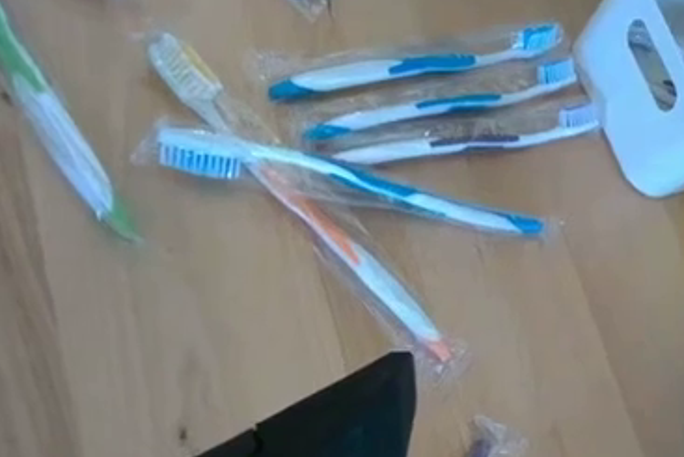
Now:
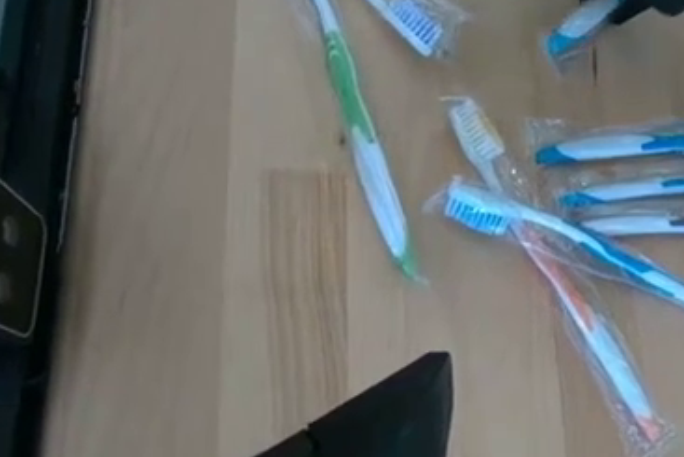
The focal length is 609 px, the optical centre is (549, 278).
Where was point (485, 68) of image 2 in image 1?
[188, 0]
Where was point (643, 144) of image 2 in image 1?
[390, 68]
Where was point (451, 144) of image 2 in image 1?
[157, 86]
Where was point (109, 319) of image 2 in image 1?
out of view
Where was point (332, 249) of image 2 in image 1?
[13, 220]
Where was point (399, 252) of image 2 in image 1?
[106, 213]
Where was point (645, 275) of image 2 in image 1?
[411, 198]
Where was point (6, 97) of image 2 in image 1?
out of view
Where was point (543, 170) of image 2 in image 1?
[278, 106]
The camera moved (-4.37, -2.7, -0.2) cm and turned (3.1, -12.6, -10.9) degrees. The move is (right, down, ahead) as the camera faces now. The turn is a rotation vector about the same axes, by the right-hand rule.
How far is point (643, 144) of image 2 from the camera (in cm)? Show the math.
Same point in image 1: (390, 68)
Lens distortion: small
Without the rotation = (390, 68) rotated by (-3.1, 12.6, 10.9) degrees = (565, 96)
Parallax in x = 565 - 643 = -78 px
Pixels from centre = 565 - 549 = 16 px
Depth = (focal length * move right - pixels from centre * move ahead) / parallax = (609 * (-4.37) - 16 * (-0.2)) / (-78) = (-2661.33 - (-3.2)) / (-78) = -2658.13 / (-78) = 34.1 cm
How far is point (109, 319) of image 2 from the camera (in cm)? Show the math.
Same point in image 1: out of view, so can't triangulate
Depth by eye ~ 21.9 cm
